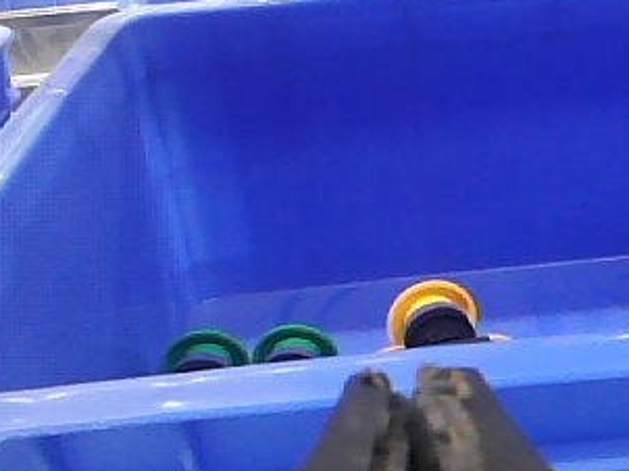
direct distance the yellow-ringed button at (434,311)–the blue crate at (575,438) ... 20.1 centimetres
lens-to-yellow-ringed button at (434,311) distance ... 41.6 centimetres
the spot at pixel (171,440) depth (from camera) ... 21.3 centimetres
